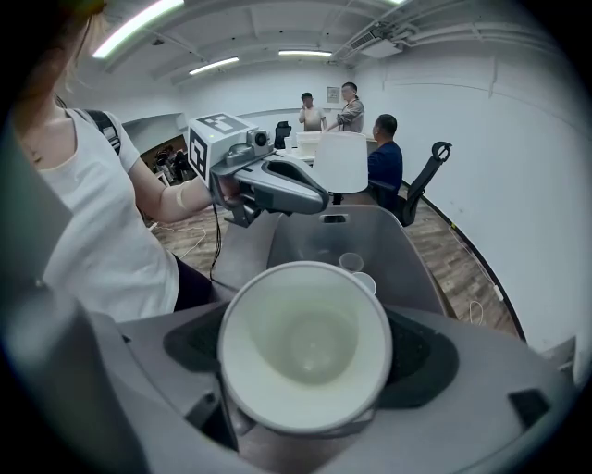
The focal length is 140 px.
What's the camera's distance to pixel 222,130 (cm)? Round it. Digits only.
14
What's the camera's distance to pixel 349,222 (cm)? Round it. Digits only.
34
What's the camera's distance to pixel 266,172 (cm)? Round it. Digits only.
15
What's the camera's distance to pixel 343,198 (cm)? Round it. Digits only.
75
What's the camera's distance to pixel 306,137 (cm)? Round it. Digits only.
149
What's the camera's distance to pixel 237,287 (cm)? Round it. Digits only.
42
